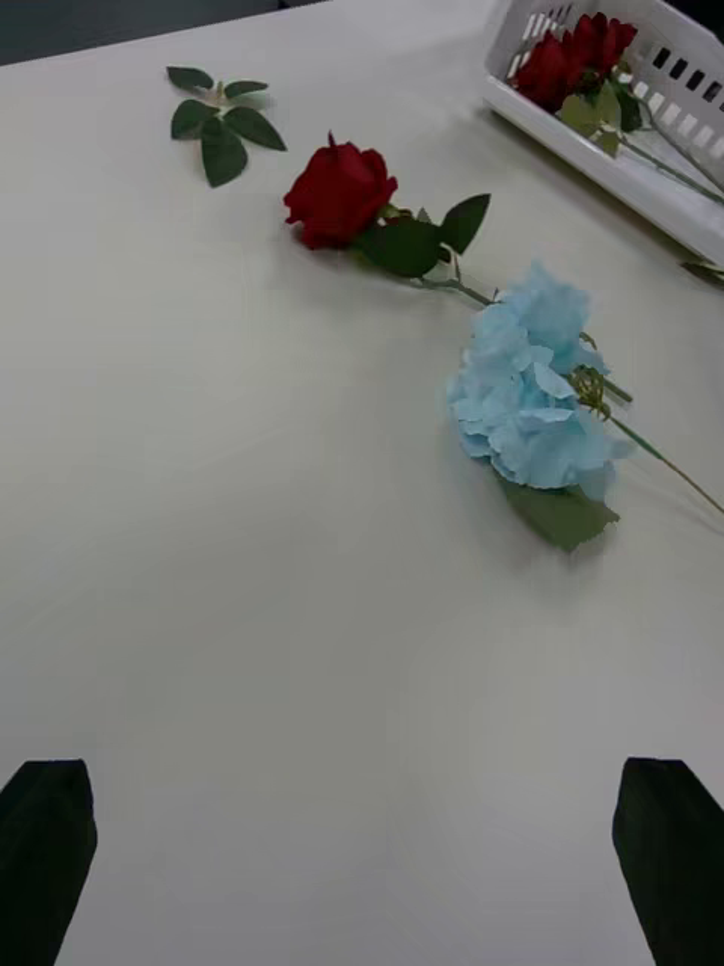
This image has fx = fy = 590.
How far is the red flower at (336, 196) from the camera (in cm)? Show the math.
Actual size ≈ 8.1 cm
Endpoints: (303, 241), (372, 149)
Size in pixels = √((372 − 303)² + (241 − 149)²) = 115 px
Distance = focal length × actual size / size in pixels = 590 × 8.1 / 115 = 41.6 cm
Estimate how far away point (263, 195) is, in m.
0.470
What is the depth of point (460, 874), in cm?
26.0
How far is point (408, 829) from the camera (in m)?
0.263
